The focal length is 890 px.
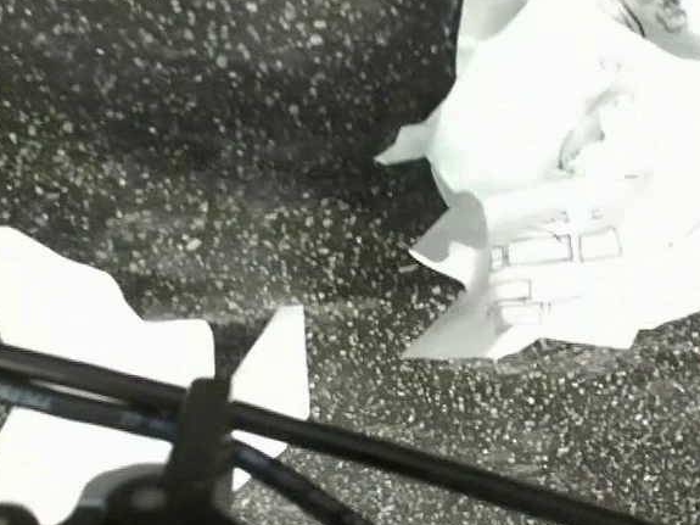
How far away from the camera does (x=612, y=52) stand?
0.648 ft

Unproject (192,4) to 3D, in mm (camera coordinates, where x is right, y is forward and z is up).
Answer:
(-43, 245, 71)

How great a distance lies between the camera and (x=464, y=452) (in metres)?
0.36

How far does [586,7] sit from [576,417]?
20.3 centimetres

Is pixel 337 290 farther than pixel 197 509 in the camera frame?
Yes

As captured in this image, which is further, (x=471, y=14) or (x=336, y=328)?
(x=336, y=328)

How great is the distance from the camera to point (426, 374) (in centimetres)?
33.7

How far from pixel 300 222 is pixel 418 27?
73 millimetres

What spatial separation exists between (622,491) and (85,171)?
10.34 inches

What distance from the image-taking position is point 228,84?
26.0 centimetres

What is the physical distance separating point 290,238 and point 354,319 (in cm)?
4.2

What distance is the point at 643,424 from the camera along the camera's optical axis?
0.36 m

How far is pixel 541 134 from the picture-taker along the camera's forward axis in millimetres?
203

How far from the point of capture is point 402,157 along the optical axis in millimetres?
281

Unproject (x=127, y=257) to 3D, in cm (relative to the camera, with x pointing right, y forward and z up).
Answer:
(-7.4, 29.2, 0.2)

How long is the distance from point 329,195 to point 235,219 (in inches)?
1.23

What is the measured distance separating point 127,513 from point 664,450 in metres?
0.32

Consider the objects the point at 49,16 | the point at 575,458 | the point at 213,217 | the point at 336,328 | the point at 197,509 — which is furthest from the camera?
the point at 575,458

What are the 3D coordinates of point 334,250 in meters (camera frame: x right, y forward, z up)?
(-0.006, 0.299, 0.004)

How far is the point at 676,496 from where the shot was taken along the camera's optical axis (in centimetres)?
39.3

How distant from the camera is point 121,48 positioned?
0.25 meters

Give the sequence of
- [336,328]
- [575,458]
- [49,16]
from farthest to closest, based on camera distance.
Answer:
[575,458] → [336,328] → [49,16]

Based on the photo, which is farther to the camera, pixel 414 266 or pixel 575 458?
pixel 575 458
